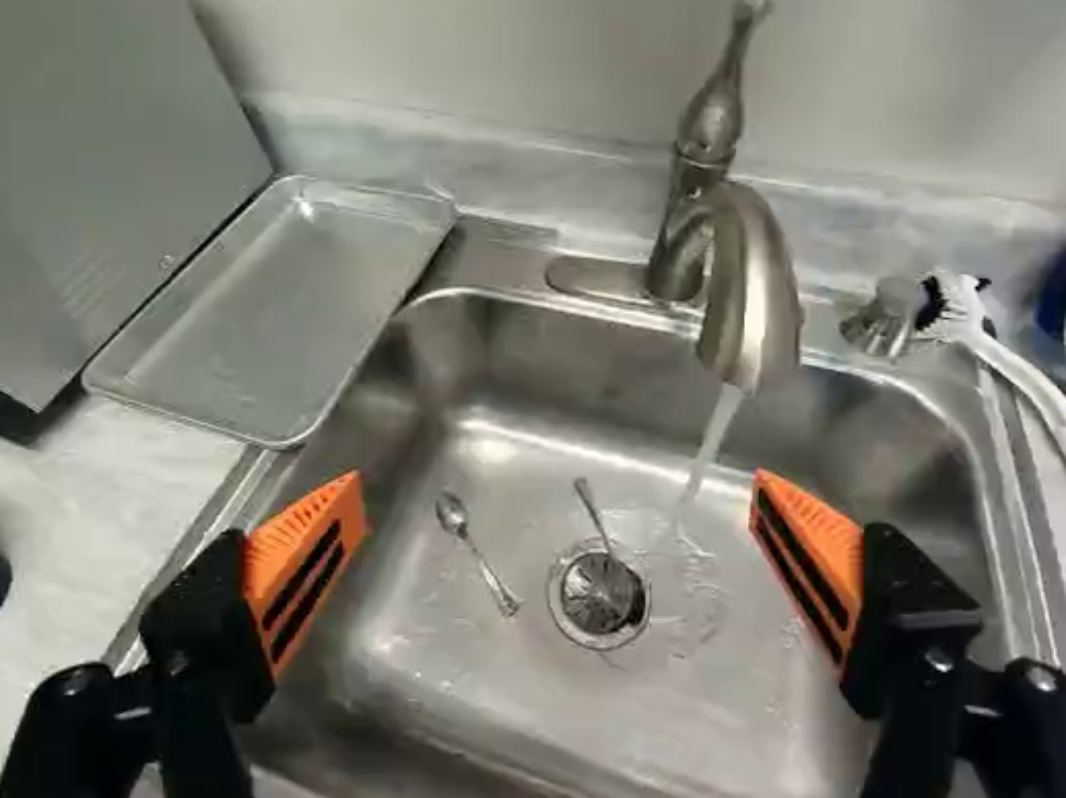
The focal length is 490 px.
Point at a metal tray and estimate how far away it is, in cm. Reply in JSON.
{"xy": [248, 349], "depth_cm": 47.2}
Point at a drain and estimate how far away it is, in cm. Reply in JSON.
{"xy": [596, 592], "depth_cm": 54.7}
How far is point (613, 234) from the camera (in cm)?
55.4
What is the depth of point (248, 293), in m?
0.51
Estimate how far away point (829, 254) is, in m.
0.51
